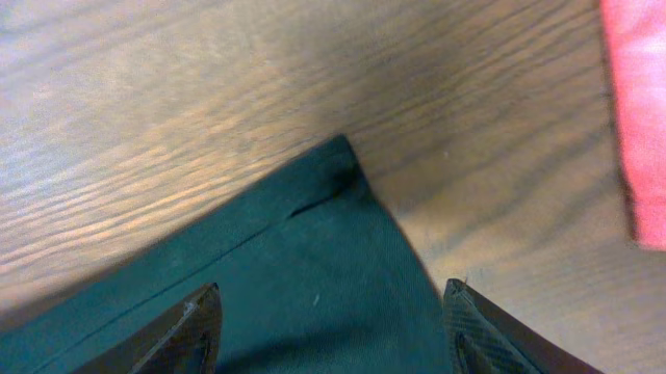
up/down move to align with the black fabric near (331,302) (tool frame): down: 6 cm
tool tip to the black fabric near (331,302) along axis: 6 cm
